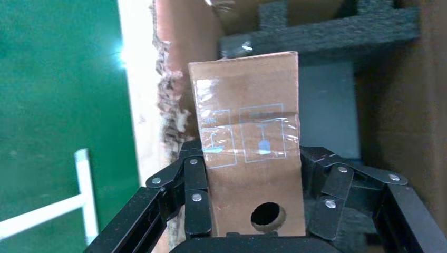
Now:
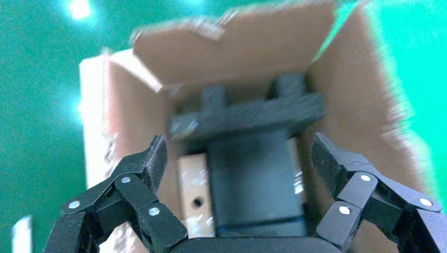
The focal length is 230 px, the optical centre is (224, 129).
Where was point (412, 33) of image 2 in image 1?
out of view
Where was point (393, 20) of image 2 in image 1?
out of view
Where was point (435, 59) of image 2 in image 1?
out of view
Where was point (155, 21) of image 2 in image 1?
out of view
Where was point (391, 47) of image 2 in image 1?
out of view
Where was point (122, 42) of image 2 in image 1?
out of view
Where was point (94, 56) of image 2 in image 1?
out of view
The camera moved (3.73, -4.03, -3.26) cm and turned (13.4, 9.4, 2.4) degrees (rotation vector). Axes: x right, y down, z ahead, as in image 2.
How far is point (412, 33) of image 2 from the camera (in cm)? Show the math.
Match in image 1: out of view, so can't triangulate
Depth ≈ 45.1 cm
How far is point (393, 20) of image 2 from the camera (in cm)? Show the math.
Match in image 1: out of view, so can't triangulate
Depth ≈ 45.8 cm
